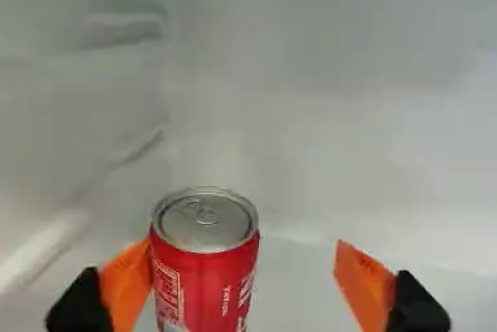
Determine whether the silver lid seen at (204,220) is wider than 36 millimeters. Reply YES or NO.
YES
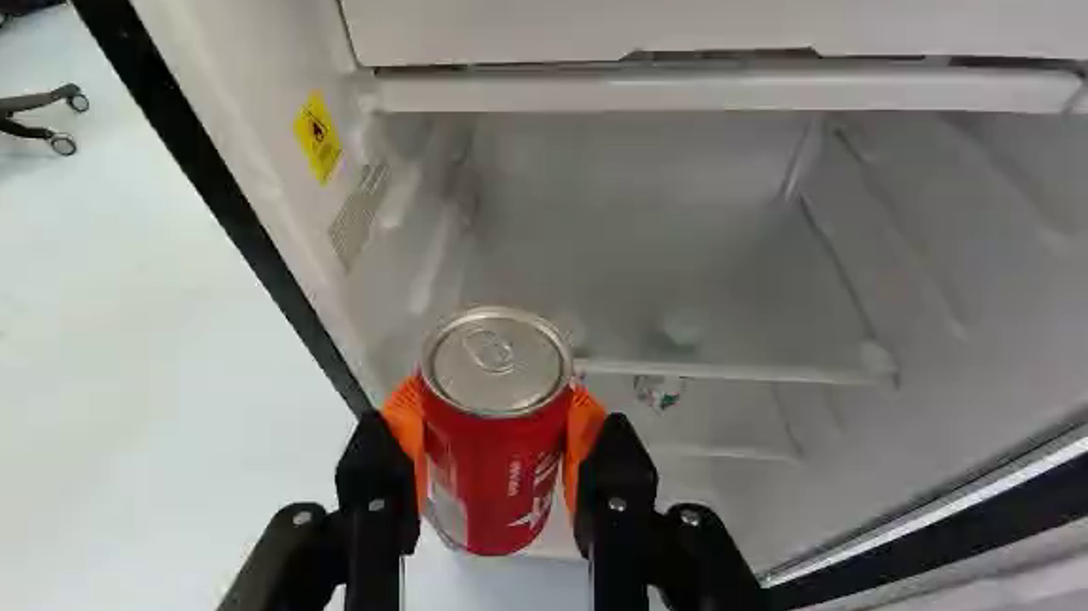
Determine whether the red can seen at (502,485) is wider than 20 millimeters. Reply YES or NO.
YES
